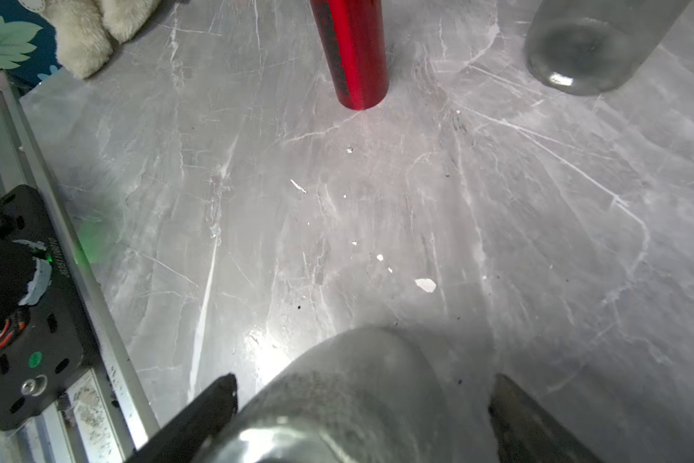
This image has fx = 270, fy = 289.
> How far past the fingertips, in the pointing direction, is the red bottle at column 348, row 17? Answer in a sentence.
The gripper's remaining advance to be level with the red bottle at column 348, row 17 is 15.9 centimetres.
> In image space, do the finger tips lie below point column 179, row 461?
No.
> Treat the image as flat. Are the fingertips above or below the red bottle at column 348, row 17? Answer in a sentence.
The fingertips appear below the red bottle at column 348, row 17 in the image.
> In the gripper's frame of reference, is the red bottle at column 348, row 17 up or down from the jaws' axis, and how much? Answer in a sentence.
The TCP, moving up or down in gripper coordinates to center on the red bottle at column 348, row 17, needs to go 12.7 centimetres up.
